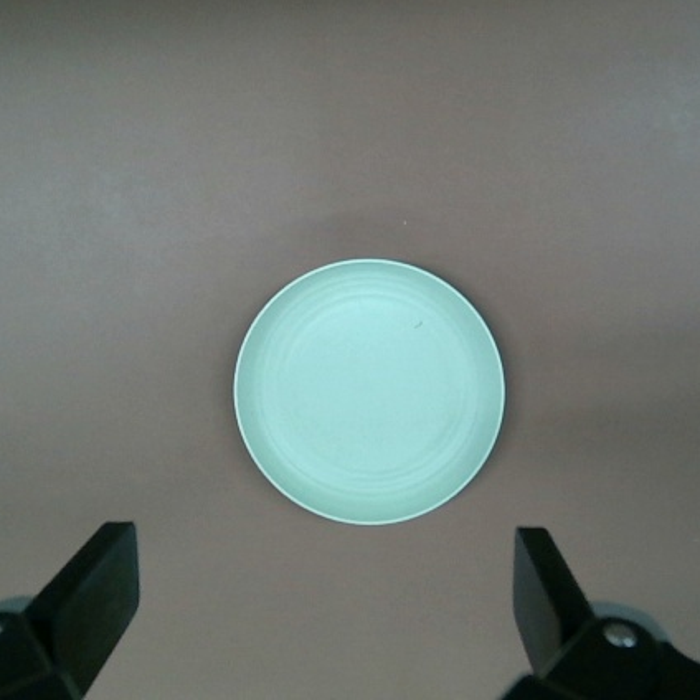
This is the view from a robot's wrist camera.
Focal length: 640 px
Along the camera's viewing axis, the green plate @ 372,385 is 22.0 in out.
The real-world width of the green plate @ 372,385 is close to 9.1 in.
